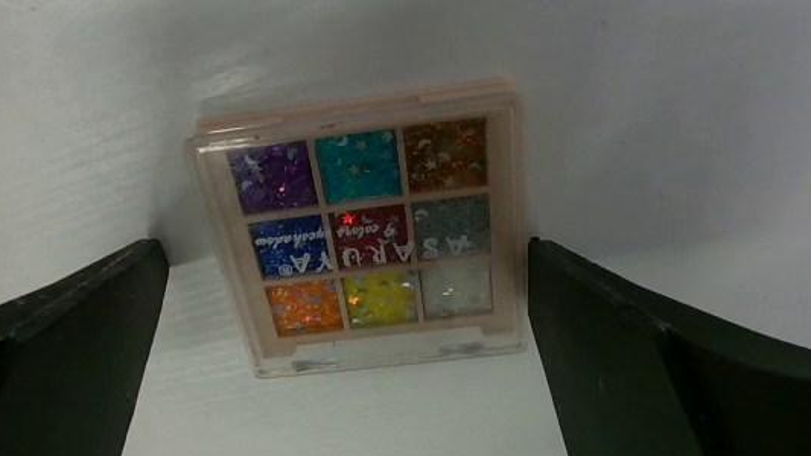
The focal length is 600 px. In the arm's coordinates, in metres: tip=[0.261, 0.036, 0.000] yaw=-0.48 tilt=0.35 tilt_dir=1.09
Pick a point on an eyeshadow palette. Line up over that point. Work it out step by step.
Eyeshadow palette: pixel (367, 219)
Spot straight below the gripper: (340, 251)
Gap right in the image ≈ 0.006 m
Gap up in the image ≈ 0.014 m
Image right, in the arm's axes = (cos(yaw), sin(yaw)) = (cos(-0.48), sin(-0.48)) = (0.887, -0.462)
Image up, in the arm's axes = (-sin(yaw), cos(yaw)) = (0.462, 0.887)
Move = gap right × image right + gap up × image up = 0.006 × (0.887, -0.462) + 0.014 × (0.462, 0.887) = (0.012, 0.010) m
Goal = tip + move = (0.261, 0.036) + (0.012, 0.010) = (0.273, 0.046) m
Distance to move = √(0.012² + 0.010²) = 0.016 m
Lined up before moving (within 0.02 m)? 0.016 < 0.02, so yes
